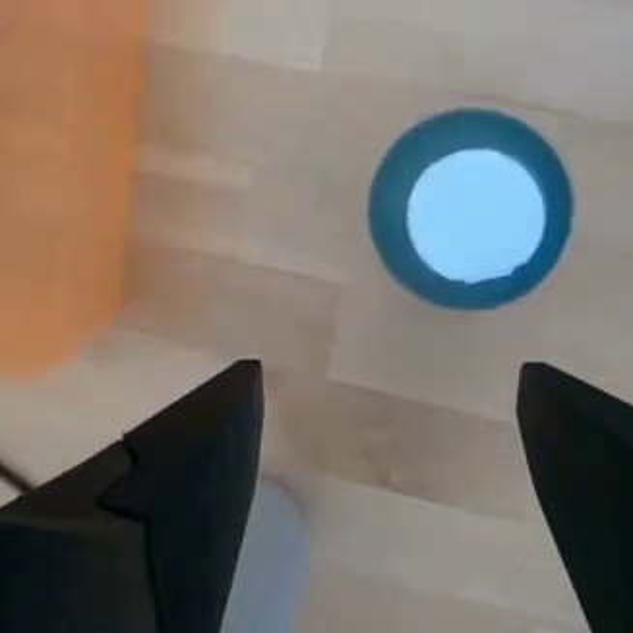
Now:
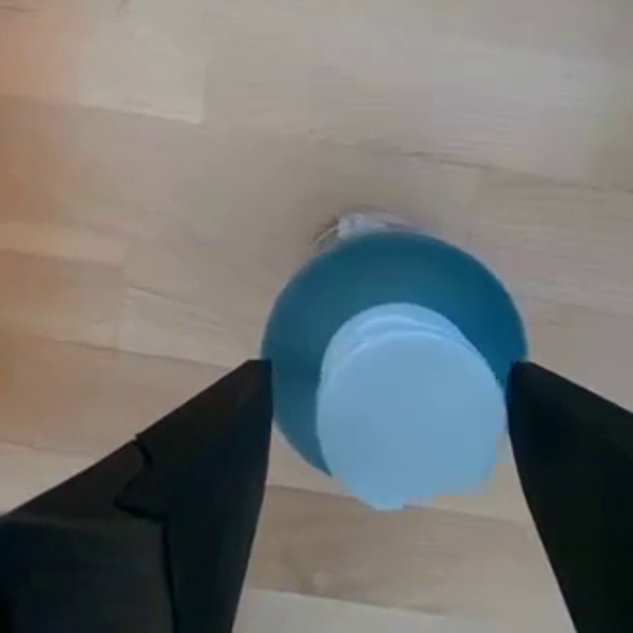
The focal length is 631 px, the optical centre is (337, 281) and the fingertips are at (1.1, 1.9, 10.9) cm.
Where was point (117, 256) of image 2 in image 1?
[245, 182]
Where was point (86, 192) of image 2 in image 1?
[223, 127]
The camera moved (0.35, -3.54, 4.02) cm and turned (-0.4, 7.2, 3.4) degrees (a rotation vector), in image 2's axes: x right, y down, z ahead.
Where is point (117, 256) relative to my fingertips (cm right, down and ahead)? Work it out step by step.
Match in image 1: (245, 182)
Lens distortion: small
With the camera's turn undone = (245, 182) rotated by (0.4, -7.2, -3.4) degrees = (156, 183)
Parallax in y = 183 - 256 = -73 px
Pixels from centre = 183 - 281 = -98 px
Depth = (focal length × move down - pixels from centre × move ahead) / parallax = (631 × (-3.54) - (-98) × 4.02) / (-73) = (-2233.74 - (-393.96)) / (-73) = -1839.78 / (-73) = 25.2 cm
Right of the camera = (x - centre x) × depth / focal length = (117 - 337) × 25.2 / 631 = -8.8 cm
Down from the camera = (y - centre y) × depth / focal length = (256 - 281) × 25.2 / 631 = -1.0 cm
Offset = (right, down, depth) - fingertips = (-8.8, -1.0, 25.2) - (1.1, 1.9, 10.9) = (-9.9, -2.9, 14.3) cm
Between the fingers? no
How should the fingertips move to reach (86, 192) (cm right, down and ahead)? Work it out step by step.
Match in image 1: (223, 127)
Lens distortion: small
With the camera's turn undone = (223, 127) rotated by (0.4, -7.2, -3.4) degrees = (129, 127)
Parallax in y = 127 - 192 = -65 px
Pixels from centre = 127 - 281 = -154 px
Depth = (focal length × move down - pixels from centre × move ahead) / parallax = (631 × (-3.54) - (-154) × 4.02) / (-65) = (-2233.74 - (-619.08)) / (-65) = -1614.66 / (-65) = 24.8 cm
Right of the camera = (x - centre x) × depth / focal length = (86 - 337) × 24.8 / 631 = -9.9 cm
Down from the camera = (y - centre y) × depth / focal length = (192 - 281) × 24.8 / 631 = -3.5 cm
Offset = (right, down, depth) - fingertips = (-9.9, -3.5, 24.8) - (1.1, 1.9, 10.9) = (-11.0, -5.4, 13.9) cm
Between the fingers? no
